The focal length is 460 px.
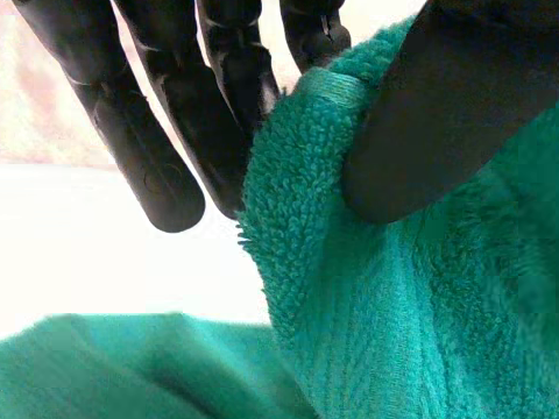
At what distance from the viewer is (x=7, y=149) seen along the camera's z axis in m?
0.58

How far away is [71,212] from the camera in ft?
1.48

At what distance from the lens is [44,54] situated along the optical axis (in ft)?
1.86

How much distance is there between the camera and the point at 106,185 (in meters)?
0.57

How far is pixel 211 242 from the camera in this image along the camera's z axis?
43.7cm

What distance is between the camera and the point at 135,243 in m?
0.40
